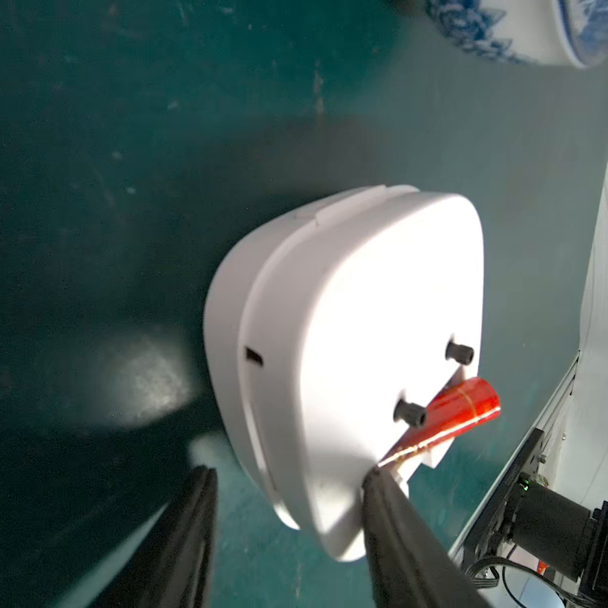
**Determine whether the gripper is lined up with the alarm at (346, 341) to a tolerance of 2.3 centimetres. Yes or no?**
No.

